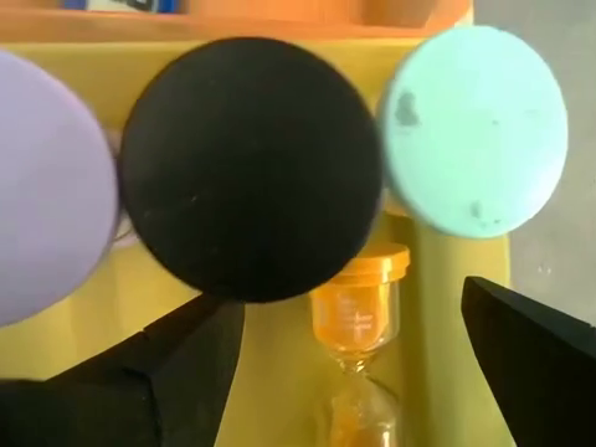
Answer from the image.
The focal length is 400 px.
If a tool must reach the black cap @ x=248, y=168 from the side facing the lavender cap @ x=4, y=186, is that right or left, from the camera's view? left
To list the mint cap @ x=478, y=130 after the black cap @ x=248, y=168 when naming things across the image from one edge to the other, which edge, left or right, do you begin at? left
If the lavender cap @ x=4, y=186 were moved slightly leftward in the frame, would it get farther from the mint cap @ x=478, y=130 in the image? yes
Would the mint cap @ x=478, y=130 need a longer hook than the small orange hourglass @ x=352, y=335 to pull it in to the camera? no
